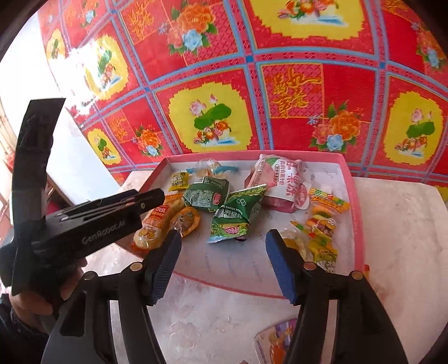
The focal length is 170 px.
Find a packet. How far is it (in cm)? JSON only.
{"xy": [187, 219], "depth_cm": 19.8}
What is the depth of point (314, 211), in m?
0.157
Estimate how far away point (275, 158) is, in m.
0.206
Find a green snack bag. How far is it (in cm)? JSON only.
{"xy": [232, 220], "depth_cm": 16.6}
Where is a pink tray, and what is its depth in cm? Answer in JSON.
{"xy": [162, 173], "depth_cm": 28.3}
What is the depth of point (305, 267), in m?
0.073
